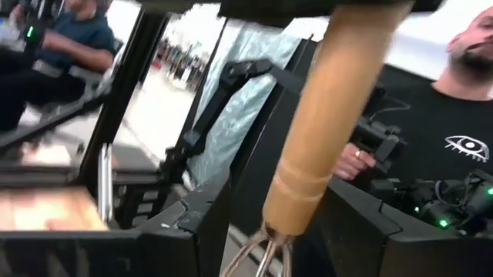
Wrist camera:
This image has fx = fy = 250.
- the wooden handle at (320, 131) position wrt fingertips (cm; use signs: + is left and up and forward): -1.0, +3.4, -2.9
